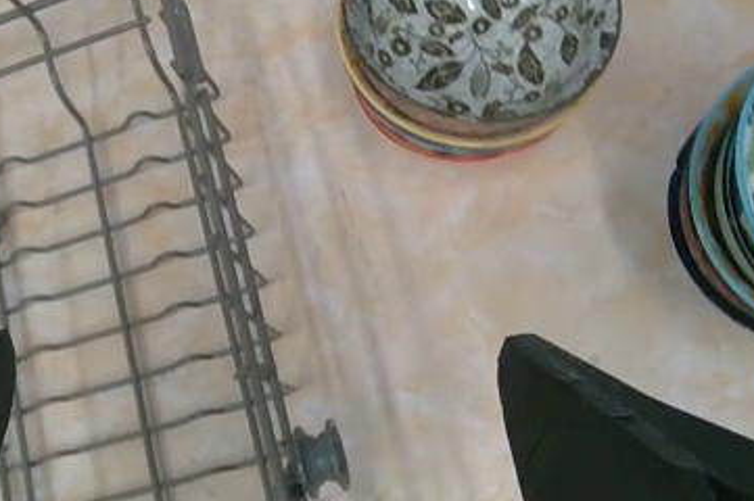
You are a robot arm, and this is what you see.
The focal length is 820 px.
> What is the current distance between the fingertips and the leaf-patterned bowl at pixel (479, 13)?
0.293 m
